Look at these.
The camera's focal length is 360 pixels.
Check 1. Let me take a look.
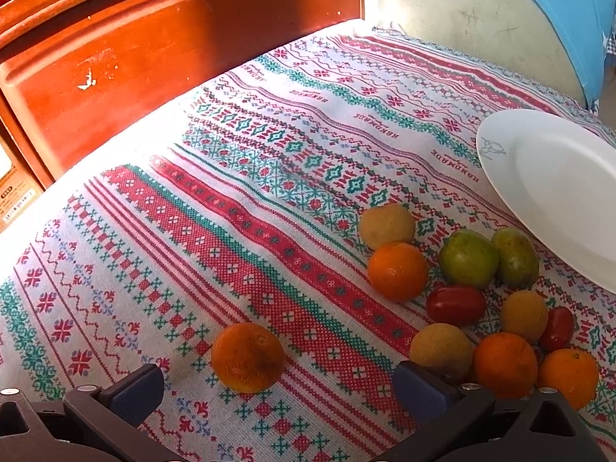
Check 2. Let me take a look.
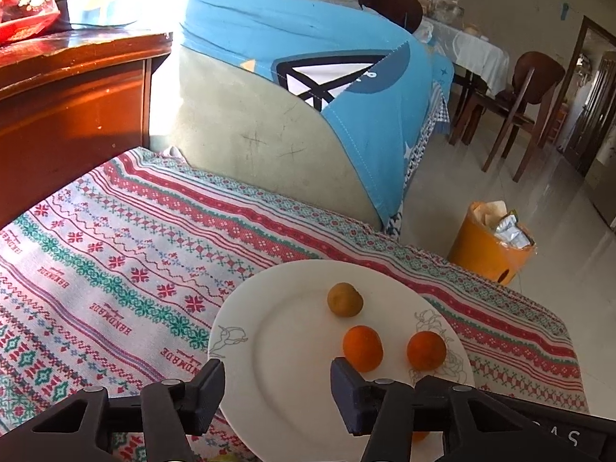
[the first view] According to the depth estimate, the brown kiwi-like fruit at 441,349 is 5 inches from the camera.
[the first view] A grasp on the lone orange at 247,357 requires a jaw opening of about 1 inch.
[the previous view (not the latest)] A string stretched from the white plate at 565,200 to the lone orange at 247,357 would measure 9 inches.
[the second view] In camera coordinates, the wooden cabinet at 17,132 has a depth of 9 inches.
